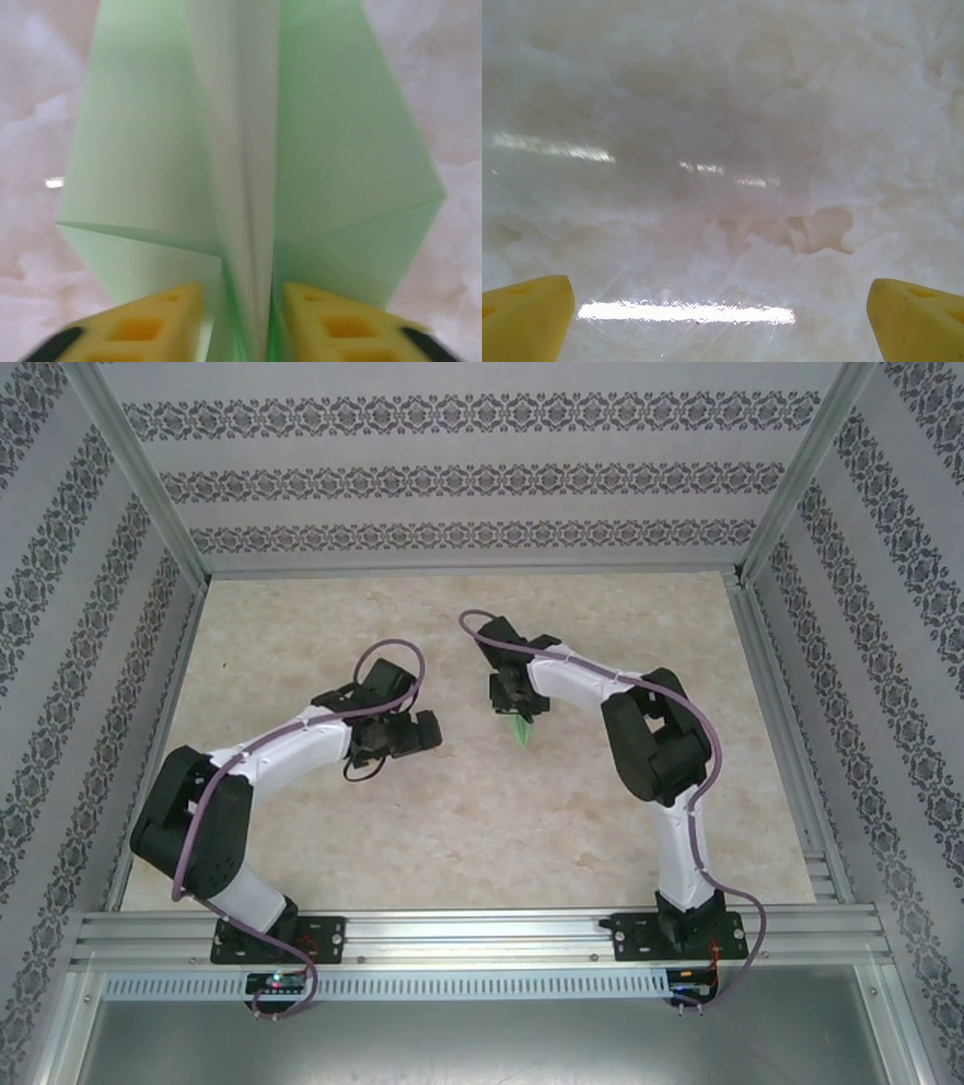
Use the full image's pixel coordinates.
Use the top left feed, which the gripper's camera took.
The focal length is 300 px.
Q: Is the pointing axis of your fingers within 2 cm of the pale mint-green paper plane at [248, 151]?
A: Nope.
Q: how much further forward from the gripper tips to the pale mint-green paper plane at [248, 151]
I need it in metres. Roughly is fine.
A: About 0.02 m, forward only.
